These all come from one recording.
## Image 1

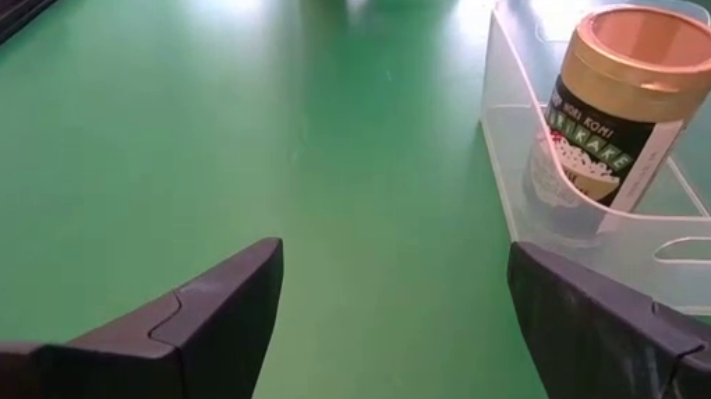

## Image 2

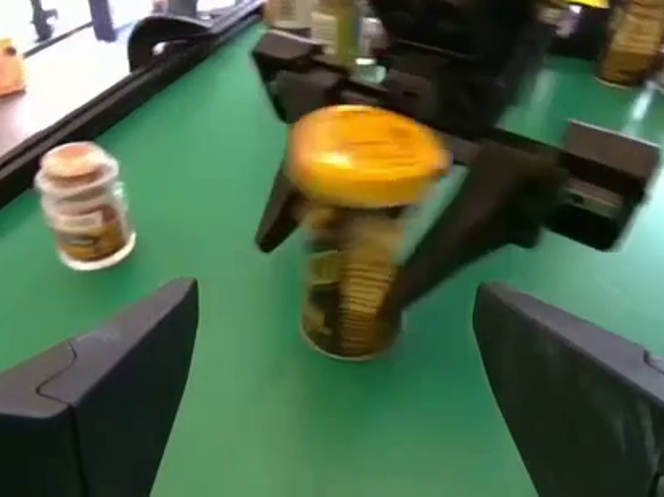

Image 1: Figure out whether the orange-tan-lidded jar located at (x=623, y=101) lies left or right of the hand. right
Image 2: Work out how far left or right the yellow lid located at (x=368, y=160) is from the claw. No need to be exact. right 17 mm
